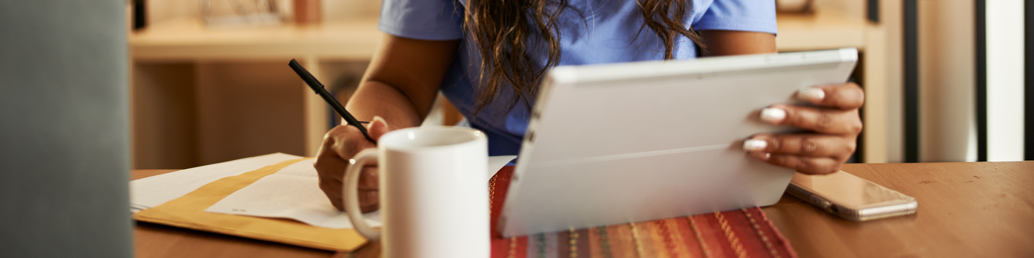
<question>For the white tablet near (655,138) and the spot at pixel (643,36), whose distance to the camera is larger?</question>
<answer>The spot at pixel (643,36) lies farther out.</answer>
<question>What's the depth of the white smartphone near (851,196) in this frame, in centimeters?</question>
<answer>62 centimeters, roughly.</answer>
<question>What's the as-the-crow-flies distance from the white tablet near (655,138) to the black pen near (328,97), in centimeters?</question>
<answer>29 centimeters or so.</answer>
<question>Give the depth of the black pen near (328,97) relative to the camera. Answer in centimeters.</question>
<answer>Roughly 63 centimeters from the viewpoint.</answer>
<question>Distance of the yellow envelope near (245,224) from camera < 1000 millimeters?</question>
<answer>yes</answer>
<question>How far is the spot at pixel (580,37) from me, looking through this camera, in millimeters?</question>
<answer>Estimated at 914 millimeters.</answer>
